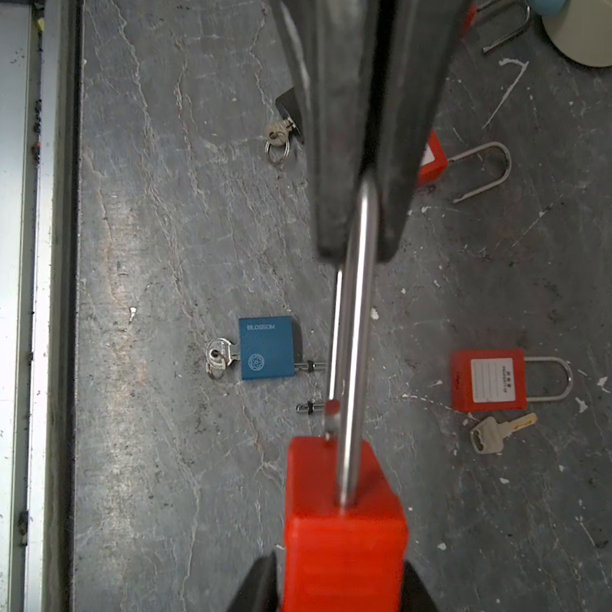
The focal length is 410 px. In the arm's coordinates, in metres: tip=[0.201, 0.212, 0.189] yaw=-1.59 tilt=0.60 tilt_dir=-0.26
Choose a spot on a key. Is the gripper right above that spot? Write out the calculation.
Key: at (491, 432)
Where the gripper would land: (329, 578)
Error right in the picture: about 0.143 m
Error up in the picture: about 0.014 m
Picture right, in the arm's axes = (cos(yaw), sin(yaw)) = (cos(-1.59), sin(-1.59)) = (-0.019, -1.000)
Picture up, in the arm's axes = (-sin(yaw), cos(yaw)) = (1.000, -0.019)
Move = error right * picture right + error up * picture up = 0.143 * (-0.019, -1.000) + 0.014 * (1.000, -0.019) = (0.011, -0.143) m
New position = tip + move = (0.201, 0.212) + (0.011, -0.143) = (0.212, 0.069) m
Length of the move = sqrt(0.011^2 + (-0.143)^2) = 0.143 m
Lined up (within 0.02 m)? 0.143 >= 0.02, so no
